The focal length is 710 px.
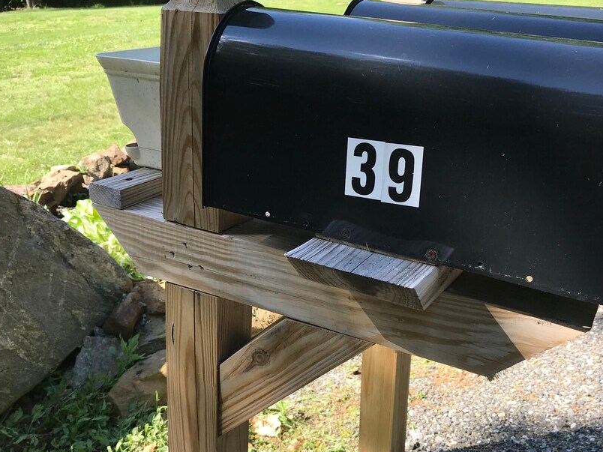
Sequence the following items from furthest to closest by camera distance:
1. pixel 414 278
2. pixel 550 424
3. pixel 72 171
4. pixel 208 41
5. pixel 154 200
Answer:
1. pixel 72 171
2. pixel 550 424
3. pixel 154 200
4. pixel 208 41
5. pixel 414 278

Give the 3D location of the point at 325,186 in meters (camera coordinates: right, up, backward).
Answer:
(0.04, 0.06, -1.16)

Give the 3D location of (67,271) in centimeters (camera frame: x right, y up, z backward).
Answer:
(-109, -21, -328)

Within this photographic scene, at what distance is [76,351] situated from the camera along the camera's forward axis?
3356 millimetres

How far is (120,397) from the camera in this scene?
3.09 meters

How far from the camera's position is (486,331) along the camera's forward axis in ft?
3.72

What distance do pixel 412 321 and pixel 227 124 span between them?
1.53ft

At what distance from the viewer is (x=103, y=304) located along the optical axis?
3441 mm

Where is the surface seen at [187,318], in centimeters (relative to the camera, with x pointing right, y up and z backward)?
(-24, -19, -148)

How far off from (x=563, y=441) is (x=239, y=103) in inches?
95.5

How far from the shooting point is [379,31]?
1132 millimetres

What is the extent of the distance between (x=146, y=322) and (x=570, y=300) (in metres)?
2.72

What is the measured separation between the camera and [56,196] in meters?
4.44

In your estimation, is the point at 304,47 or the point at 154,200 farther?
the point at 154,200

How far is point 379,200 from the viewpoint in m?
1.12

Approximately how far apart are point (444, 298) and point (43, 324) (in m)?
2.47

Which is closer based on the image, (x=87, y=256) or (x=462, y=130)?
(x=462, y=130)

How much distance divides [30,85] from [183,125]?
308 inches

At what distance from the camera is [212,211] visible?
4.32 ft

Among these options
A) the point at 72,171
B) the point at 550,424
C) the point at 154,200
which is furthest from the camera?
the point at 72,171

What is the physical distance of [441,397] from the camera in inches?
130

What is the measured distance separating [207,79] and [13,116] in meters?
6.44

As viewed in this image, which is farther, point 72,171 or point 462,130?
point 72,171
